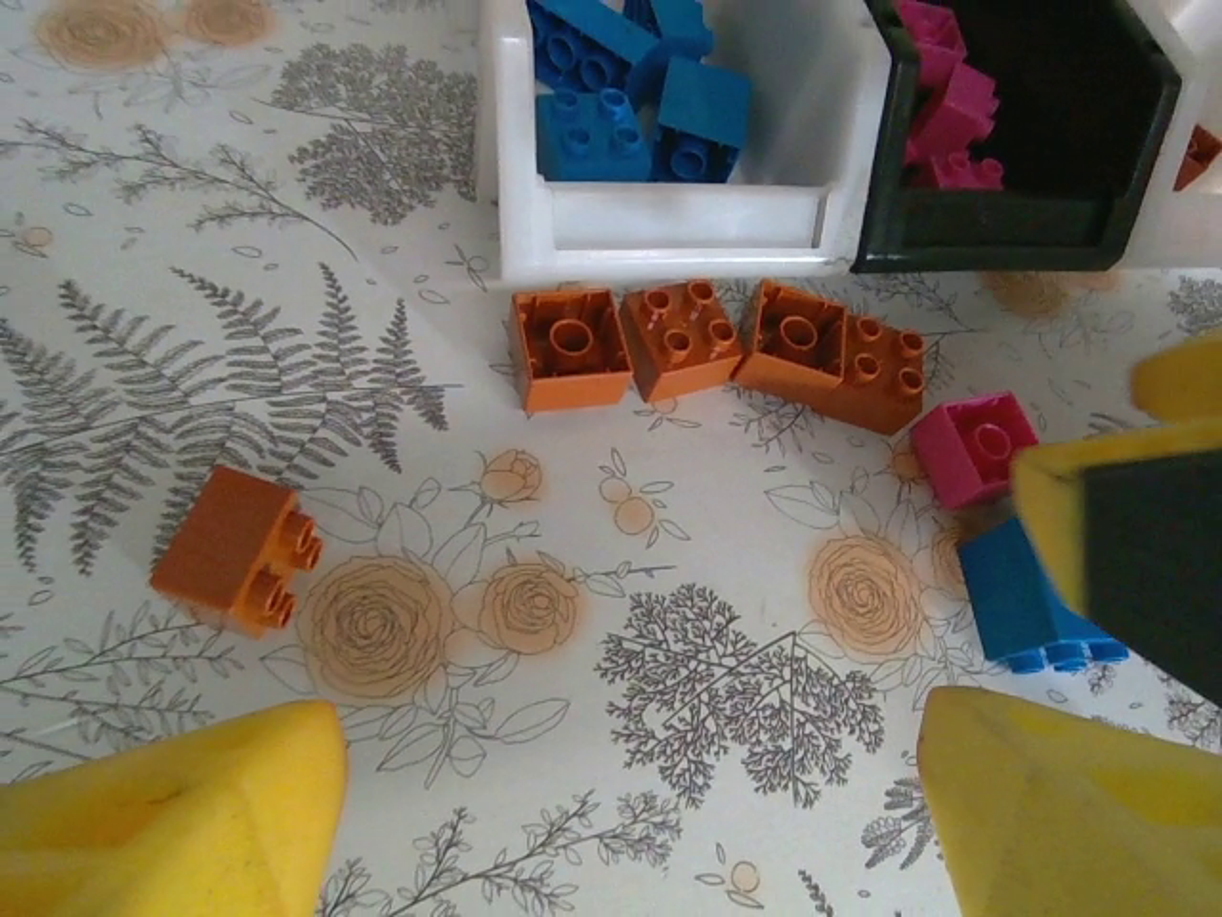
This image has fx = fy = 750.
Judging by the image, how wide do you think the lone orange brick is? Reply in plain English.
It measures about 3.1 cm.
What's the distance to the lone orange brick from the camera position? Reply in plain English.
Approximately 16.8 cm.
